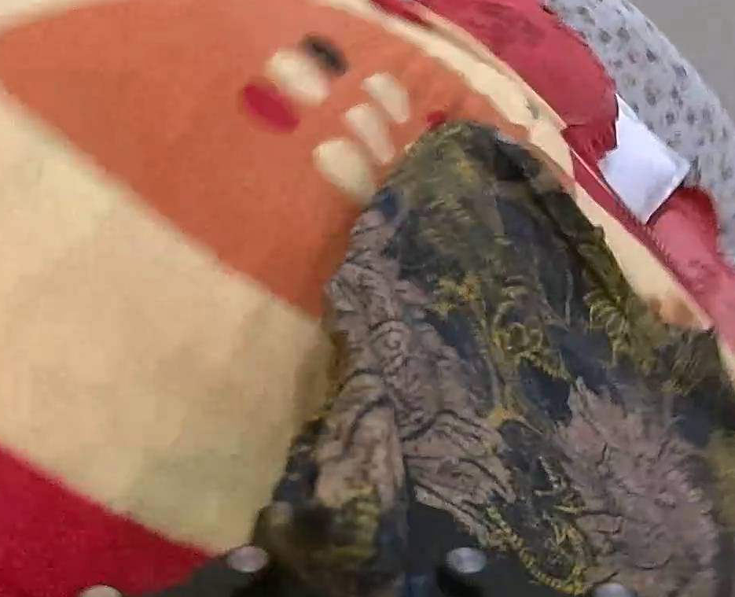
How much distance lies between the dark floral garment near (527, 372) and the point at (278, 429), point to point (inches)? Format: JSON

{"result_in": 4.6}

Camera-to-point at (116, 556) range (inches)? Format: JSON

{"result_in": 3.2}

